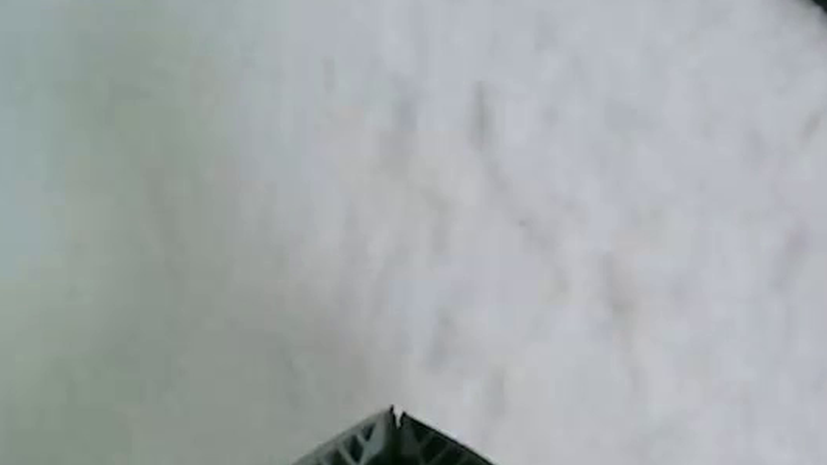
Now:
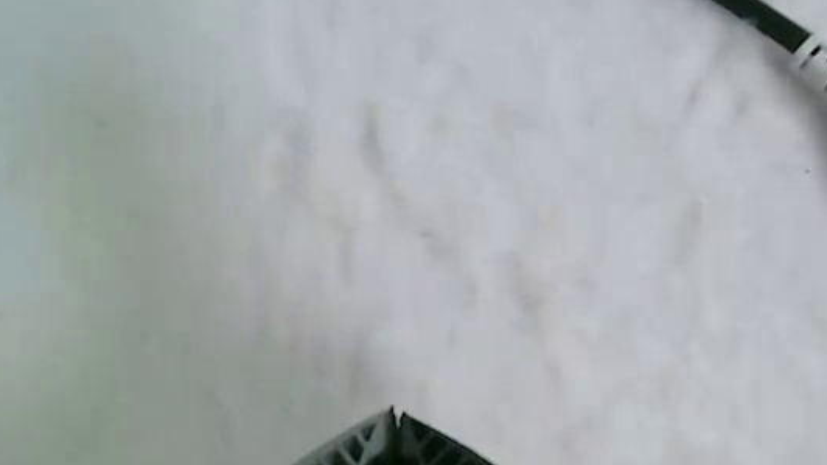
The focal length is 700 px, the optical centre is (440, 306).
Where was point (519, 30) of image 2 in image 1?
[644, 33]
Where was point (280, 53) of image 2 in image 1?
[399, 26]
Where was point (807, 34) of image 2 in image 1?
out of view
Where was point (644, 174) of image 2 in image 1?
[753, 194]
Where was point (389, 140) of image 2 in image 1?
[497, 126]
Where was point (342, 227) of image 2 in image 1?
[439, 206]
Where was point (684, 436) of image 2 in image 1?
[759, 459]
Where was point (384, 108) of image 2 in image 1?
[497, 93]
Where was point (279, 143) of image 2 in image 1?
[386, 115]
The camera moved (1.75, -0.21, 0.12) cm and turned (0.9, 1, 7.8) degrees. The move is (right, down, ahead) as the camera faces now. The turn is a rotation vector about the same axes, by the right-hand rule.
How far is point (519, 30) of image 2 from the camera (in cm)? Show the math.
In image 1: (644, 33)
Lens distortion: small
Corrected for the turn = (644, 33) rotated by (-0.9, -1, -7.8) degrees = (592, 23)
Disparity in x = 592 - 519 = 73 px
Pixels from centre = 592 - 440 = 152 px
Depth = (focal length * move right - pixels from centre * move ahead) / disparity = (700 * 1.75 - 152 * 0.12) / 73 = (1225 - 18.24) / 73 = 1206.76 / 73 = 16.5 cm
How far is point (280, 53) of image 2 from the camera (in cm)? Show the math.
In image 1: (399, 26)
Lens distortion: small
Corrected for the turn = (399, 26) rotated by (-0.9, -1, -7.8) degrees = (350, 47)
Disparity in x = 350 - 280 = 70 px
Pixels from centre = 350 - 440 = -90 px
Depth = (focal length * move right - pixels from centre * move ahead) / disparity = (700 * 1.75 - (-90) * 0.12) / 70 = (1225 - (-10.8)) / 70 = 1235.8 / 70 = 17.7 cm
